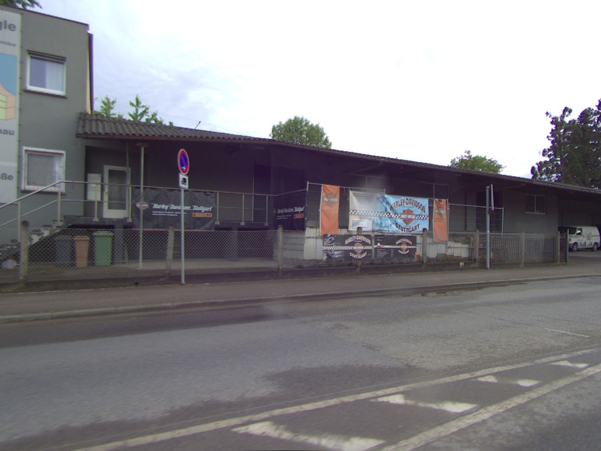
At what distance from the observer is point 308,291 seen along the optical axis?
880 cm

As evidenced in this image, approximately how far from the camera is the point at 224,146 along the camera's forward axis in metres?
15.3

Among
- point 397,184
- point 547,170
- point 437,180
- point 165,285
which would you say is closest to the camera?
point 165,285

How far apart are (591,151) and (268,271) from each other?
6513 centimetres

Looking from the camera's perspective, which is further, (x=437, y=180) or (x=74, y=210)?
(x=437, y=180)

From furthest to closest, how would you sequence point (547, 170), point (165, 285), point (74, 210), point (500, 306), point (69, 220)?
point (547, 170) > point (74, 210) > point (69, 220) > point (165, 285) > point (500, 306)

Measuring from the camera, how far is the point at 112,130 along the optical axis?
10.4 meters

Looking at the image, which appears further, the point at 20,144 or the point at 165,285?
the point at 20,144

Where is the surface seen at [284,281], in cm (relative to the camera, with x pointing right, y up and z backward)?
(-44, -144, -991)

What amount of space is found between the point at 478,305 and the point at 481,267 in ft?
25.4

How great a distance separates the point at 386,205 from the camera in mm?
14348

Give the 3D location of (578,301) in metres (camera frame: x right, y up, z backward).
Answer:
(6.20, -1.63, -8.45)

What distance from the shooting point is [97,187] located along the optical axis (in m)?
13.4

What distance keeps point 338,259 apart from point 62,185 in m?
9.91

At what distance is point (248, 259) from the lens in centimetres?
1384

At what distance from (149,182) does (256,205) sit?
15.1ft

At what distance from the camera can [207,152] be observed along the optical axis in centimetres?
1507

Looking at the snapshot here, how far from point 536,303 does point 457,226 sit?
603 inches

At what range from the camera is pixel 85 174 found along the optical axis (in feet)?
43.2

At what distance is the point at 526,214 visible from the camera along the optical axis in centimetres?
2647

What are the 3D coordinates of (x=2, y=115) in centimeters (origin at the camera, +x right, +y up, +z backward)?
(-967, 342, -1171)

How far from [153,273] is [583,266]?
18212mm

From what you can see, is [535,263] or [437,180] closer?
[535,263]
